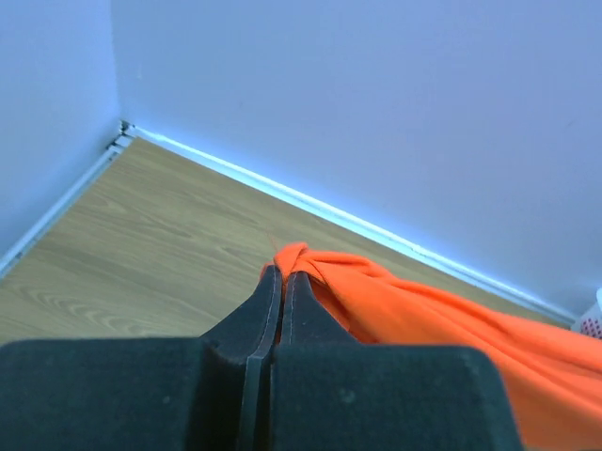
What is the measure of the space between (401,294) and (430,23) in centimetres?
42.3

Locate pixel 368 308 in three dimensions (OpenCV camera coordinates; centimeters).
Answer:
(2.6, 3.1, 14.7)

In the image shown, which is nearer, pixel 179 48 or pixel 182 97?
pixel 179 48

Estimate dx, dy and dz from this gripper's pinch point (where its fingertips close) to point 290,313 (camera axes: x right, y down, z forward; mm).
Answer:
(3, 3, -54)

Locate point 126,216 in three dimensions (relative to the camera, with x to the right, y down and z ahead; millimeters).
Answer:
(-274, -21, 567)

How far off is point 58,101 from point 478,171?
627mm

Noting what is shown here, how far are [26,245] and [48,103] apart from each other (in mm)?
197

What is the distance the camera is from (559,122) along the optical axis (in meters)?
0.494

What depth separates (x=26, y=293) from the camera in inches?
18.22

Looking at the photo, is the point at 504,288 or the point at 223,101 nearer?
the point at 223,101

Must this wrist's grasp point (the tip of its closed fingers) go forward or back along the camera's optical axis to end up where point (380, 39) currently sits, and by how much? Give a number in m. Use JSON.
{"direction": "forward", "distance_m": 0.325}

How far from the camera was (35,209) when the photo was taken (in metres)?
0.532

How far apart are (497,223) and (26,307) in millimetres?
723

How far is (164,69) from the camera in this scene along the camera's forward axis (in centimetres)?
58.6

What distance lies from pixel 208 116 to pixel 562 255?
0.682m

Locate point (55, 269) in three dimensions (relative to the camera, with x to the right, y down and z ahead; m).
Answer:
(-0.333, 0.053, 0.490)

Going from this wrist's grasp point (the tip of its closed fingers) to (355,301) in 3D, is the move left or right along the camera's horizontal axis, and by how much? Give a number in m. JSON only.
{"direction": "right", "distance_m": 0.027}

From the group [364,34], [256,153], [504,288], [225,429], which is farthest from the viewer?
[504,288]

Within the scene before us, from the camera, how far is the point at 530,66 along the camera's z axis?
453 millimetres

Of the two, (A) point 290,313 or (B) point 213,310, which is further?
(B) point 213,310

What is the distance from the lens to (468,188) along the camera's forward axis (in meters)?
0.610

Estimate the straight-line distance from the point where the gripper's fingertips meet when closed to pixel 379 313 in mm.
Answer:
40

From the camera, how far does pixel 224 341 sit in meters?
0.076

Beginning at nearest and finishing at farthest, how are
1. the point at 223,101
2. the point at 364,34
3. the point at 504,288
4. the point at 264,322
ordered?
the point at 264,322 < the point at 364,34 < the point at 223,101 < the point at 504,288

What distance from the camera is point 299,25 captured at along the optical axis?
48.7 centimetres

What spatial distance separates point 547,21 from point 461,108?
13.3 centimetres

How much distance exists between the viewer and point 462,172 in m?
0.592
